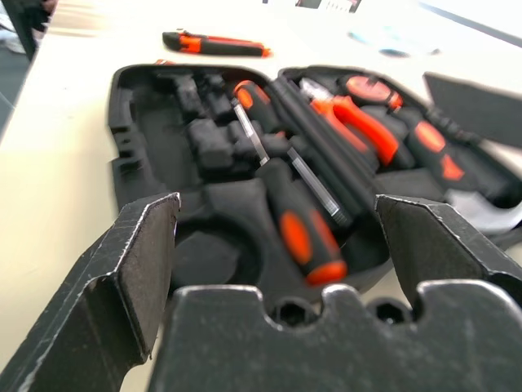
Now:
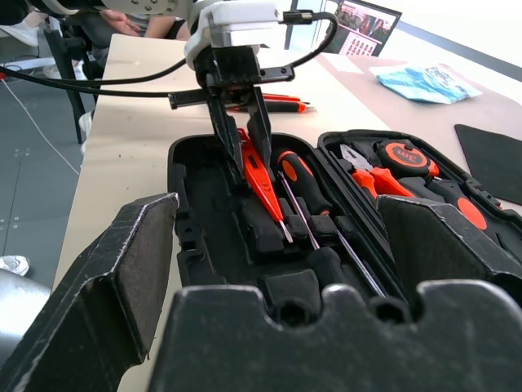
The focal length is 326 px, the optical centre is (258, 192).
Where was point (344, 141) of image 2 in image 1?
[306, 75]
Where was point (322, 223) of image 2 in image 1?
[276, 141]
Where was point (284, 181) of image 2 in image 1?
[238, 107]
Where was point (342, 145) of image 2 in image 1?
[303, 78]
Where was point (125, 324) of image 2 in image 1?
on the gripper
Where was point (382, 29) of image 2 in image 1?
out of view
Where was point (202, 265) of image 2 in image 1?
[140, 172]
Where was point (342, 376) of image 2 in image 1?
on the gripper
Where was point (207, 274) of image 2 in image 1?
[145, 182]
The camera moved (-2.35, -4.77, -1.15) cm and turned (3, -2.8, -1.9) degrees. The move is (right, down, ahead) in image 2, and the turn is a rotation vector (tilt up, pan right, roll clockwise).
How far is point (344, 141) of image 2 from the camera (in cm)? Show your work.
Match in image 1: (306, 75)
Lens distortion: small
Without the rotation = (306, 75) rotated by (-3, 2.8, 1.9) degrees = (325, 95)
Disparity in y = 95 - 141 = -46 px
Pixels from centre = 95 - 192 = -97 px
Depth = (focal length · move down - pixels from centre · move ahead) / disparity = (326 · (-4.77) - (-97) · (-1.15)) / (-46) = (-1555.02 - 111.55) / (-46) = -1666.57 / (-46) = 36.2 cm
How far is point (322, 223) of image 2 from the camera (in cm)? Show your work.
Match in image 1: (276, 141)
Lens distortion: small
Without the rotation = (276, 141) rotated by (-3, 2.8, 1.9) degrees = (293, 159)
Disparity in y = 159 - 223 = -64 px
Pixels from centre = 159 - 192 = -33 px
Depth = (focal length · move down - pixels from centre · move ahead) / disparity = (326 · (-4.77) - (-33) · (-1.15)) / (-64) = (-1555.02 - 37.95) / (-64) = -1592.97 / (-64) = 24.9 cm
